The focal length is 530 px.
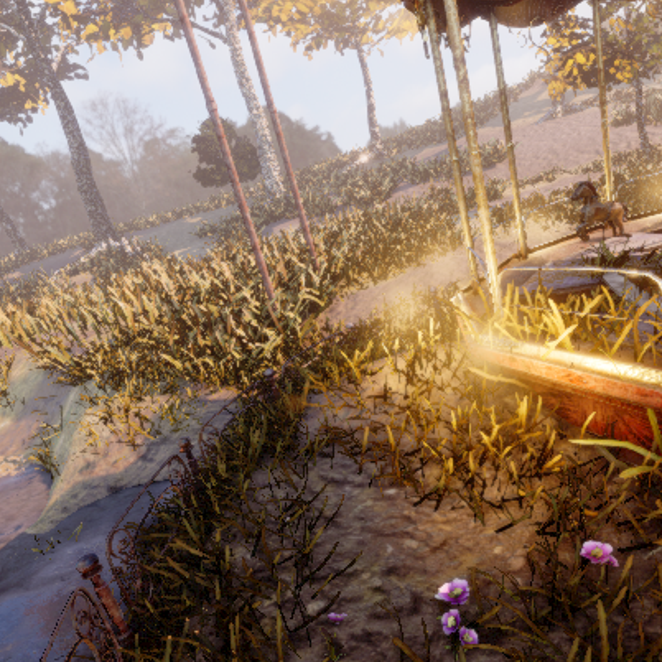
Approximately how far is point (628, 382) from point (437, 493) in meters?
1.81

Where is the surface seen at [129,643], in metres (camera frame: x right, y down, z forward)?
(-1.59, 2.48, 4.00)

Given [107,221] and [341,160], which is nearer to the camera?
[107,221]

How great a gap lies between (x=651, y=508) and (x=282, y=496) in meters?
3.10

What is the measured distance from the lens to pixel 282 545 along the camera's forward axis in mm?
4121

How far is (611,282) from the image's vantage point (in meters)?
6.06

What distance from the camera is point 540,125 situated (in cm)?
3341

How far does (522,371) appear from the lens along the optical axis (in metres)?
4.71

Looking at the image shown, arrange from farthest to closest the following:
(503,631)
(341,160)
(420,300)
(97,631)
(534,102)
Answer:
(341,160)
(534,102)
(420,300)
(97,631)
(503,631)

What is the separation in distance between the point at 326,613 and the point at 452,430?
6.40 ft

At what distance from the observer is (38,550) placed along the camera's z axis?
7124mm

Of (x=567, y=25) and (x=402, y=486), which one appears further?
(x=567, y=25)

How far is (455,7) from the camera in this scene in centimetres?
446

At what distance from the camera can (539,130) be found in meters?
32.1

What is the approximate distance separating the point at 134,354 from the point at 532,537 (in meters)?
9.07

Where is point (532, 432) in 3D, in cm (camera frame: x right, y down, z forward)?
(181, 92, 454)

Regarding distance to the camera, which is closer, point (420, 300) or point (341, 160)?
point (420, 300)

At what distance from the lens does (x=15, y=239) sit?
5216cm

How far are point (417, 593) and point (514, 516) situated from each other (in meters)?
1.09

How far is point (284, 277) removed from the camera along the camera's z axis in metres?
13.3

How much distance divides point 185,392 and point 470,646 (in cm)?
810

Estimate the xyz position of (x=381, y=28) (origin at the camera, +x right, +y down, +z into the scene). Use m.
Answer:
(4.36, -24.49, 46.80)

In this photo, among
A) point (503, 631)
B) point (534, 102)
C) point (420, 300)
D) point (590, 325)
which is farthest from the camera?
point (534, 102)
